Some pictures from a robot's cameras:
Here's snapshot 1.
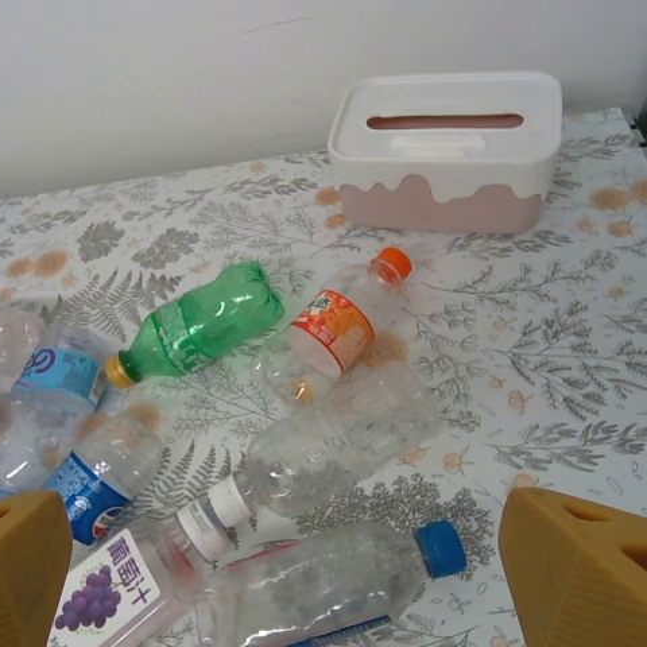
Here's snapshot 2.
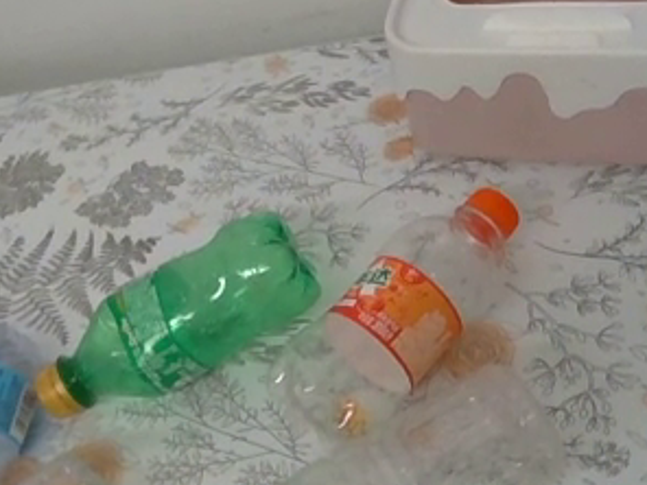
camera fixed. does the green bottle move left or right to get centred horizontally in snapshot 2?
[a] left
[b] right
b
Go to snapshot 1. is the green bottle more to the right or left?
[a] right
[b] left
b
